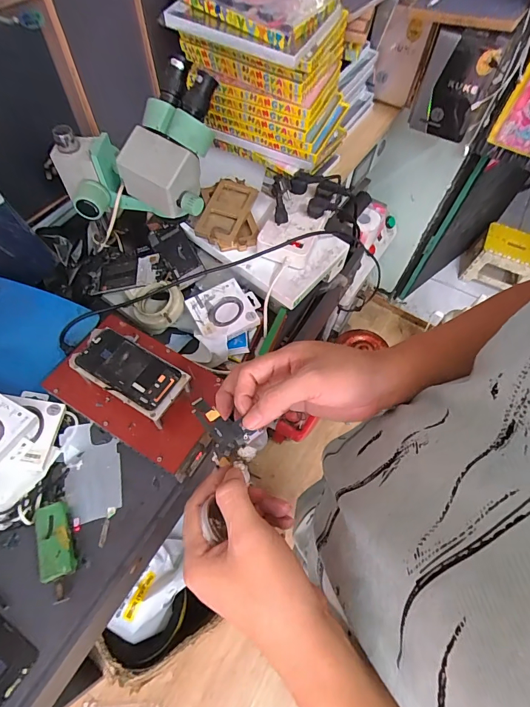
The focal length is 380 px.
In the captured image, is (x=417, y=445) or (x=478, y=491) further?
(x=417, y=445)

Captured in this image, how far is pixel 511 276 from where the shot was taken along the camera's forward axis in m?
1.791

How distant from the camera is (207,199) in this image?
0.791 m

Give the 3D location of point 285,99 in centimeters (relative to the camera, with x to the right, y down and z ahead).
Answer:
(4.1, -49.3, 73.5)

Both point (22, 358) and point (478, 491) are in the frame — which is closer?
point (478, 491)

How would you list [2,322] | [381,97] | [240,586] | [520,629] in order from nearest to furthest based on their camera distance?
[520,629], [240,586], [2,322], [381,97]

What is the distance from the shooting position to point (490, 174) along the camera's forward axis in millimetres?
1323

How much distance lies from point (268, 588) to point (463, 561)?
0.128 m

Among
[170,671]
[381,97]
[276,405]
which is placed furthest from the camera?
[381,97]

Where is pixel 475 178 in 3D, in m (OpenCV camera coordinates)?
(0.689, -0.574, 1.243)

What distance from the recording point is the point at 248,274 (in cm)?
73.1

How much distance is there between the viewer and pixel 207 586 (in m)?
0.266

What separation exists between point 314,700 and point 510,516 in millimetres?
166

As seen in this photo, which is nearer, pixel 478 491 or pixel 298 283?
pixel 478 491

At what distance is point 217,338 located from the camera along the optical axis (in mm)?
673

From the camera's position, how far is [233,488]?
27.9cm

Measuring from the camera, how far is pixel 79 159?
624mm

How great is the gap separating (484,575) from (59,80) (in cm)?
85.3

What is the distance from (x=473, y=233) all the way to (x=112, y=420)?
6.119 ft

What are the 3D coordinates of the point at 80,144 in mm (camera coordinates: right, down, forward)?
(-310, -352, 638)

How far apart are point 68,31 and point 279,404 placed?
3.519 ft

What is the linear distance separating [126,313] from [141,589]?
0.688 m

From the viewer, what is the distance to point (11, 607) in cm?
51.1
